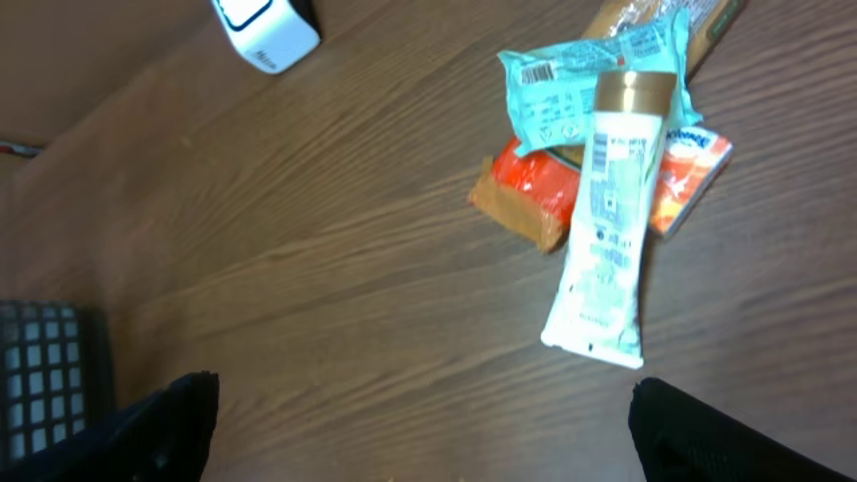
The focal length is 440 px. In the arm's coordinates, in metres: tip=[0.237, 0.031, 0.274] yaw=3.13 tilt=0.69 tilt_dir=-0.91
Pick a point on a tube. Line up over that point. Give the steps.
Tube: at (593, 327)
Going straight down, the gripper lands at: (583, 314)
Offset right in the image ≈ 0.007 m
Offset up in the image ≈ -0.010 m
Image right, in the arm's axes = (cos(yaw), sin(yaw)) = (cos(3.13), sin(3.13)) = (-1.000, 0.012)
Image up, in the arm's axes = (-sin(yaw), cos(yaw)) = (-0.012, -1.000)
Move = offset right × image right + offset up × image up = 0.007 × (-1.000, 0.012) + (-0.010) × (-0.012, -1.000) = (-0.007, 0.010) m
Target = tip + move = (0.237, 0.031) + (-0.007, 0.010) = (0.230, 0.041) m
Distance to move = √((-0.007)² + 0.010²) = 0.012 m
Lined up before moving (within 0.02 m)? 0.012 < 0.02, so yes
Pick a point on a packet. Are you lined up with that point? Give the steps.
Packet: at (552, 74)
Going straight down, the gripper lands at: (583, 314)
Offset right in the image ≈ -0.012 m
Offset up in the image ≈ 0.175 m
Image right, in the arm's axes = (cos(yaw), sin(yaw)) = (cos(3.13), sin(3.13)) = (-1.000, 0.012)
Image up, in the arm's axes = (-sin(yaw), cos(yaw)) = (-0.012, -1.000)
Move = offset right × image right + offset up × image up = -0.012 × (-1.000, 0.012) + 0.175 × (-0.012, -1.000) = (0.010, -0.175) m
Target = tip + move = (0.237, 0.031) + (0.010, -0.175) = (0.247, -0.144) m
Distance to move = √(0.010² + (-0.175)²) = 0.175 m
Lined up (within 0.02 m)? 0.175 ≥ 0.02, so no
